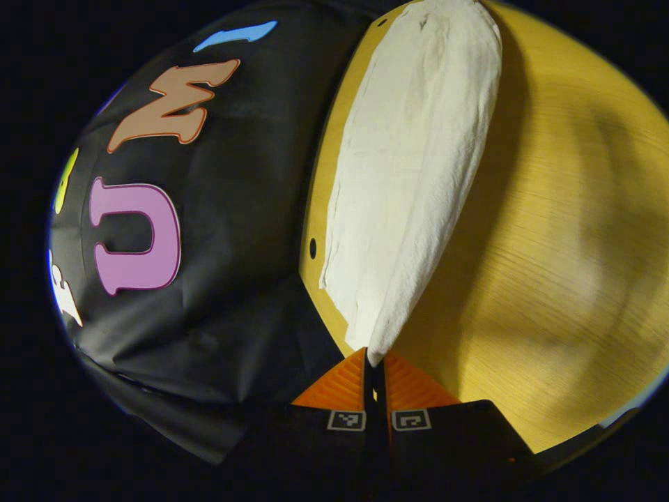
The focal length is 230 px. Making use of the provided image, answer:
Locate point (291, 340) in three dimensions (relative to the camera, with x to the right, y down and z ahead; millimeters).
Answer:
(-156, 338, 691)

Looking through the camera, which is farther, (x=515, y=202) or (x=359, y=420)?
(x=515, y=202)

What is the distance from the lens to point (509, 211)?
114 millimetres

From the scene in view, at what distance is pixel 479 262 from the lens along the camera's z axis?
0.460 ft

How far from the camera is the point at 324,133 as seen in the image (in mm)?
582

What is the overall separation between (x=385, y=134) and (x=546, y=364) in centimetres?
33.1

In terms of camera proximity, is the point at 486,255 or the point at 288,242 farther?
the point at 288,242

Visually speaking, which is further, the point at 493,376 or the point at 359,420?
the point at 493,376

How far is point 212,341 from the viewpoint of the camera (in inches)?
22.46

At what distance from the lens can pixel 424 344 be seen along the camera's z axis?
0.636 feet

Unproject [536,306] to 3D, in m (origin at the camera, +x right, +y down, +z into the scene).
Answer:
(0.125, 0.041, 0.093)

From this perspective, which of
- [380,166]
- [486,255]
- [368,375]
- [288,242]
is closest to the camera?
[368,375]

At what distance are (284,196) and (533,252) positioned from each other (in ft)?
1.999

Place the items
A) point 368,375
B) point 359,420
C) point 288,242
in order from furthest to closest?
point 288,242 > point 368,375 > point 359,420

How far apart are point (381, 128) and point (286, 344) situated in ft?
2.379

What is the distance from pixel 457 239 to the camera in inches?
6.31

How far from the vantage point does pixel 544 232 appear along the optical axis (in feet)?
0.296

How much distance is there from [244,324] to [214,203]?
412 millimetres

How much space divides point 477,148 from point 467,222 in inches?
2.69

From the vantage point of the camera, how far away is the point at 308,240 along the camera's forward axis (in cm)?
65.4

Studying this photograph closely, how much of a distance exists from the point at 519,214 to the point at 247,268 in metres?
0.643

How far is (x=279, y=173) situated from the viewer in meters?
0.574

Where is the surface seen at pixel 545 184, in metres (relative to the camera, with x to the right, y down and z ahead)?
(0.127, -0.050, 0.086)
